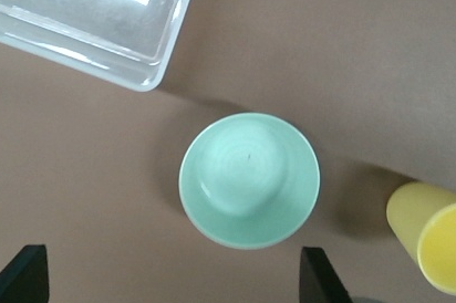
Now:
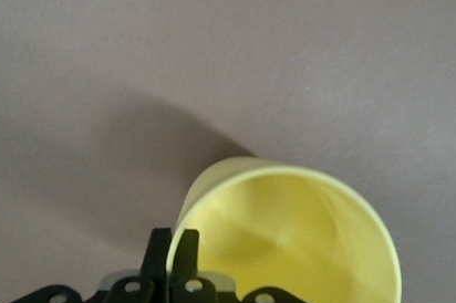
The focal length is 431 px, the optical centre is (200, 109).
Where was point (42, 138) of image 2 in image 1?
[320, 179]
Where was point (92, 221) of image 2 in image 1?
[346, 219]
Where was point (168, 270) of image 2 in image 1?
on the gripper
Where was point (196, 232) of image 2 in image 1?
on the gripper
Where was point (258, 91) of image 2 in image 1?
[428, 142]
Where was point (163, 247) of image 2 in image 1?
on the gripper
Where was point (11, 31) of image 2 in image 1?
[302, 128]
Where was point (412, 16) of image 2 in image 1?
out of view
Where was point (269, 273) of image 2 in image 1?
[447, 236]
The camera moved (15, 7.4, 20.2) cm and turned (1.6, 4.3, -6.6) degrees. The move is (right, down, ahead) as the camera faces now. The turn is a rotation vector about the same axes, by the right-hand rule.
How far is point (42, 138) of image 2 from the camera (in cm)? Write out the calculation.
Match in image 1: (320, 179)
Lens distortion: small
Corrected for the turn = (320, 179) rotated by (-1.6, -4.3, 6.6) degrees = (277, 201)
Parallax in x = 277 - 42 = 235 px
Pixels from centre = 277 - 200 = 77 px
Depth = (focal length * move right - pixels from centre * move ahead) / parallax = (431 * 15 - 77 * 20.2) / 235 = (6465 - 1555.4) / 235 = 4909.6 / 235 = 20.9 cm
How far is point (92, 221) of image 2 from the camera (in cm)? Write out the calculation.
Match in image 1: (346, 219)
Lens distortion: small
Corrected for the turn = (346, 219) rotated by (-1.6, -4.3, 6.6) degrees = (298, 243)
Parallax in x = 298 - 92 = 206 px
Pixels from centre = 298 - 200 = 98 px
Depth = (focal length * move right - pixels from centre * move ahead) / parallax = (431 * 15 - 98 * 20.2) / 206 = (6465 - 1979.6) / 206 = 4485.4 / 206 = 21.8 cm
